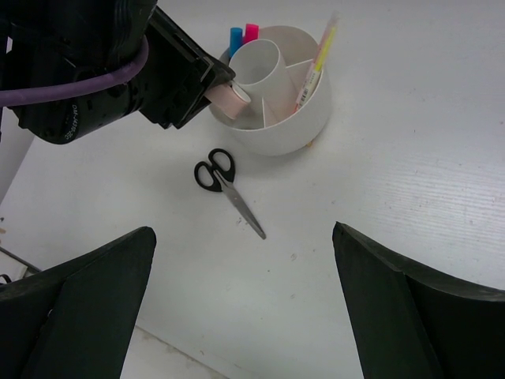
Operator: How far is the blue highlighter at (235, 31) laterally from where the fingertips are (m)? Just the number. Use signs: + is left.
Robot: +0.016
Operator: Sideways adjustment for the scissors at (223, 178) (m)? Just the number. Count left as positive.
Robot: +0.037
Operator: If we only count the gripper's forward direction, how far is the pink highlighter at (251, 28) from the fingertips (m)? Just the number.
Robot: 0.312
